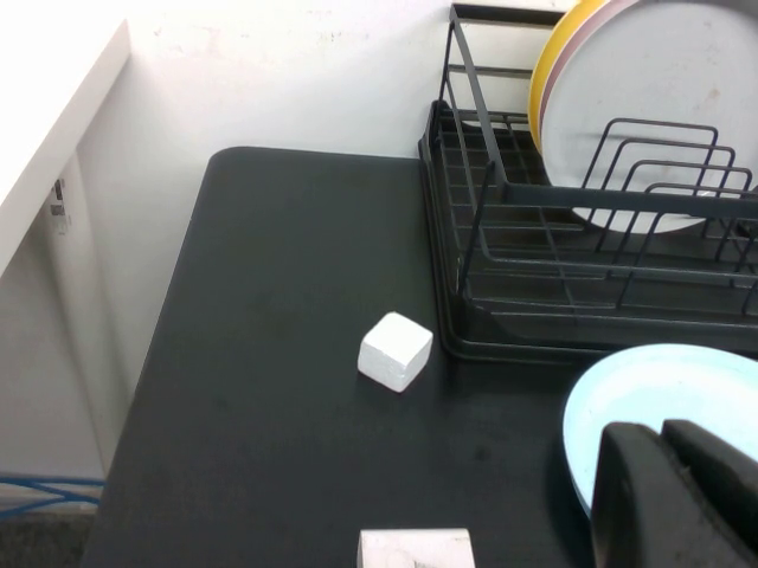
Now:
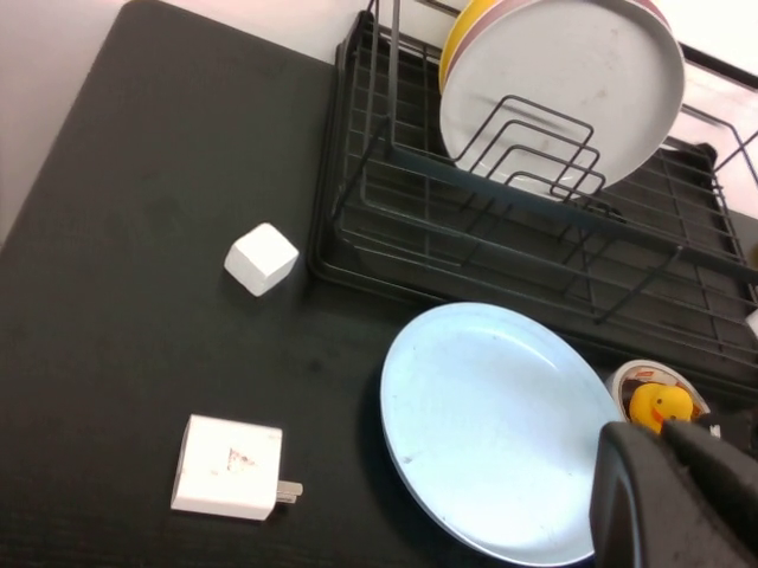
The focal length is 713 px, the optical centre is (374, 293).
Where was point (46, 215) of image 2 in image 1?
[171, 358]
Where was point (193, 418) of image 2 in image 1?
[364, 534]
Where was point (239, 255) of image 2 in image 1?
[371, 350]
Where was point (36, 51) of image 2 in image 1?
[140, 228]
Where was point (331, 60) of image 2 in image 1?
[415, 156]
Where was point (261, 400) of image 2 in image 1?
[433, 503]
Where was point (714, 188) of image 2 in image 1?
out of view
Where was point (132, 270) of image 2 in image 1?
[264, 392]
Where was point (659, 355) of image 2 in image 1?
out of view
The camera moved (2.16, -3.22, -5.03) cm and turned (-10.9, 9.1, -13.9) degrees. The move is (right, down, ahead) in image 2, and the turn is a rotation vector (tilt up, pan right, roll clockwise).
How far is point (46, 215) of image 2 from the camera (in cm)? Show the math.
In image 1: (171, 358)
Lens distortion: small
Corrected for the turn = (171, 358) rotated by (10.9, -9.1, 13.9) degrees = (47, 154)
Parallax in y = 154 − 215 = -61 px
Pixels from centre = 154 − 293 = -139 px
Depth = (focal length × move down − pixels from centre × move ahead) ÷ parallax = (713 × (-3.22) − (-139) × (-5.03)) ÷ (-61) = (-2295.86 − 699.17) ÷ (-61) = -2995.03 ÷ (-61) = 49.1 cm
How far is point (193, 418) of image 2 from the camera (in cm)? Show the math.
In image 1: (364, 534)
Lens distortion: small
Corrected for the turn = (364, 534) rotated by (10.9, -9.1, 13.9) degrees = (213, 372)
Parallax in y = 372 − 418 = -46 px
Pixels from centre = 372 − 293 = 79 px
Depth = (focal length × move down − pixels from centre × move ahead) ÷ parallax = (713 × (-3.22) − 79 × (-5.03)) ÷ (-46) = (-2295.86 − (-397.37)) ÷ (-46) = -1898.49 ÷ (-46) = 41.3 cm
